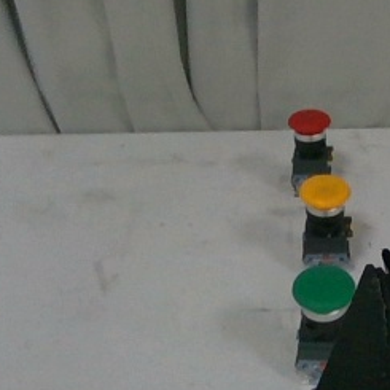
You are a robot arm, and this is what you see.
the green button near (322, 296) vs the spot at pixel (258, 108) farther = The spot at pixel (258, 108).
distant one of the spot at pixel (201, 384), the spot at pixel (11, 85) = The spot at pixel (11, 85).
the spot at pixel (18, 376)–the green button near (322, 296) distance = 22 cm.
the spot at pixel (91, 331) z distance from camera = 49 cm.
the spot at pixel (18, 376) camera depth = 46 cm.
